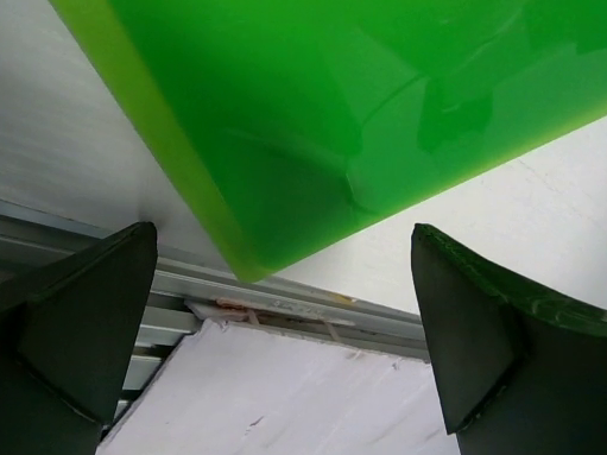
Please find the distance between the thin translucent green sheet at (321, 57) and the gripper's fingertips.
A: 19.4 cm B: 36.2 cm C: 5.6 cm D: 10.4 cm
C
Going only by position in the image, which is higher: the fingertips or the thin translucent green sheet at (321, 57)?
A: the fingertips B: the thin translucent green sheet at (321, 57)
B
